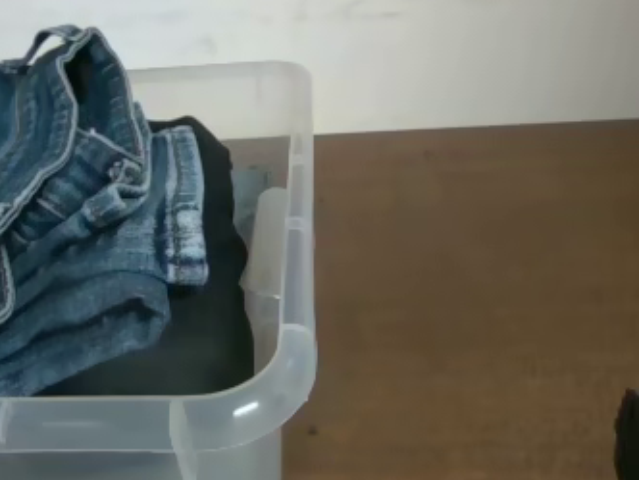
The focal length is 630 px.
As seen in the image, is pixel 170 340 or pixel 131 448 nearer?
pixel 131 448

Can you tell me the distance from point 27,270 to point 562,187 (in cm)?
42.0

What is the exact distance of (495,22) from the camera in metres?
0.570

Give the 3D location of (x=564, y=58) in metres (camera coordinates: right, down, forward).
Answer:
(0.226, -0.168, 0.589)

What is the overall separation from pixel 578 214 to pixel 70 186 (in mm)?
370

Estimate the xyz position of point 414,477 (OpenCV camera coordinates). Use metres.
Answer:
(0.042, 0.106, 0.290)

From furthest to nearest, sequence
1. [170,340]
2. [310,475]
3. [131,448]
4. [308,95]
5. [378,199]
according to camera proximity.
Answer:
[378,199] → [308,95] → [310,475] → [170,340] → [131,448]

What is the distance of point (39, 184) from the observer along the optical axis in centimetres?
23.8

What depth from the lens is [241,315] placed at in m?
0.231

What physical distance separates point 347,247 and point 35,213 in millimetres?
252

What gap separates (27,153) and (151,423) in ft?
0.611

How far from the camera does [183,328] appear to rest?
21.7 cm

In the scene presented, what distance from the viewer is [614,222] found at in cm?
46.5

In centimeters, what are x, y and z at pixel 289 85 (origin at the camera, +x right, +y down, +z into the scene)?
(-1.8, -9.2, 36.9)

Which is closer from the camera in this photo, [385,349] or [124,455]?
[124,455]

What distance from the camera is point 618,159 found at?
54.8 cm

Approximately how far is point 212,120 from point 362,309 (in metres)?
0.151

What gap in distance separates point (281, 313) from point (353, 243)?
0.276 m

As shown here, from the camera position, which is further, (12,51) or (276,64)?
(12,51)

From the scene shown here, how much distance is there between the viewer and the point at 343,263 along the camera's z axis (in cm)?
42.8

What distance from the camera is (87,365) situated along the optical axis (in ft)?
0.678

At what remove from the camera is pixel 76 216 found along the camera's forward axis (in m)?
0.230

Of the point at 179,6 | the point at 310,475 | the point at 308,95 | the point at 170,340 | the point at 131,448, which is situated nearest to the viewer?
the point at 131,448
